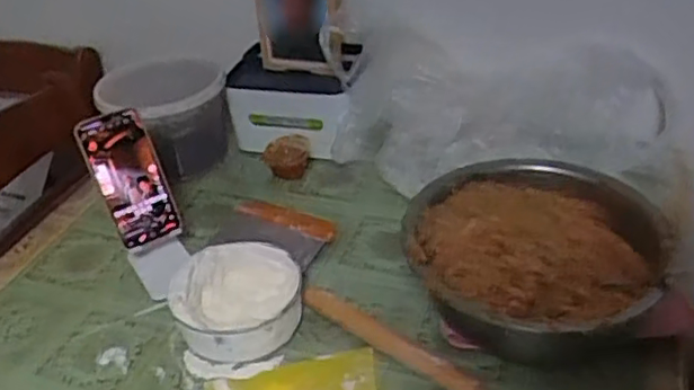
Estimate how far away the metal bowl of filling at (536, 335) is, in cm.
77.7
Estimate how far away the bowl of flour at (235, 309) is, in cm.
79.2
